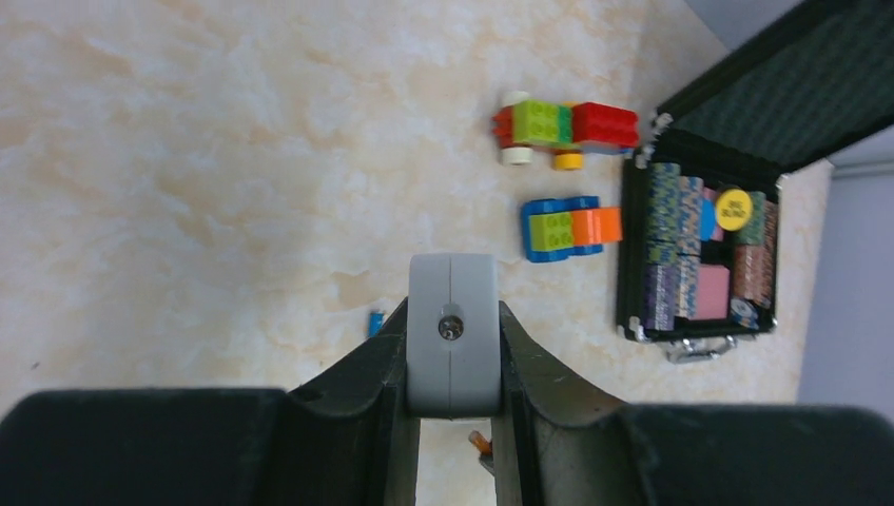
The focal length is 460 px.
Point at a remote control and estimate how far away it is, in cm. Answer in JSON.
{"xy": [453, 369], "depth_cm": 9.3}
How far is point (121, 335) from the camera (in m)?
0.265
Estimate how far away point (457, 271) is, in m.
0.100
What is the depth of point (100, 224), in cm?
26.0
